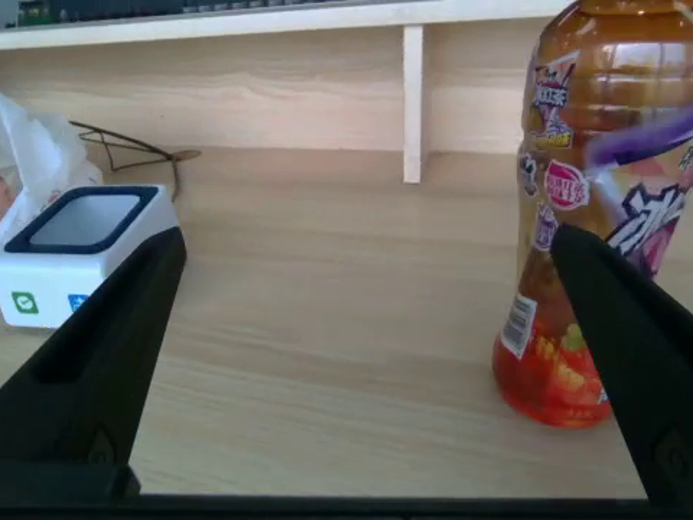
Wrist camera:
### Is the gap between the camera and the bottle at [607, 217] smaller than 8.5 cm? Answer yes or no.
no

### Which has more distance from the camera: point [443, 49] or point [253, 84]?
point [253, 84]

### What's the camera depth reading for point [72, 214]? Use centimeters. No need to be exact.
37

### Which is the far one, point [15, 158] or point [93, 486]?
point [15, 158]

